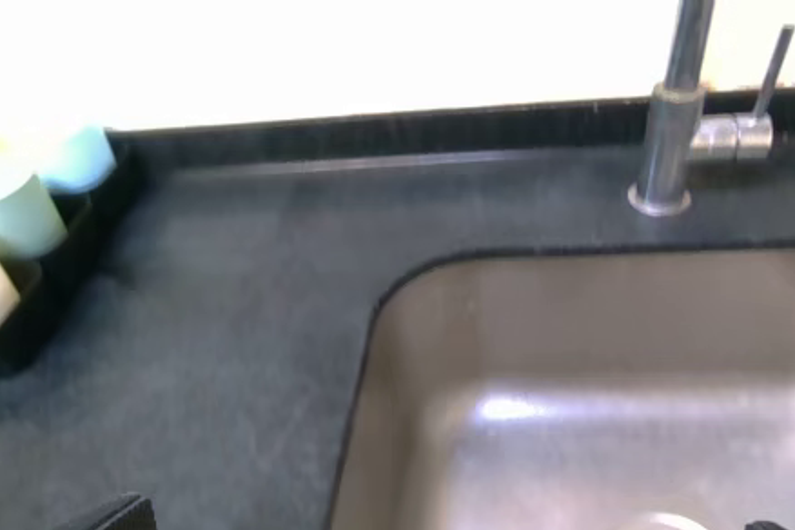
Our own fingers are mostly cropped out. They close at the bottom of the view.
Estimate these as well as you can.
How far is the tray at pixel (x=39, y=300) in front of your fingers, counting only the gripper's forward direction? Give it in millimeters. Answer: Around 268 millimeters.
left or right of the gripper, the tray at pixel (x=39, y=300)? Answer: Left.
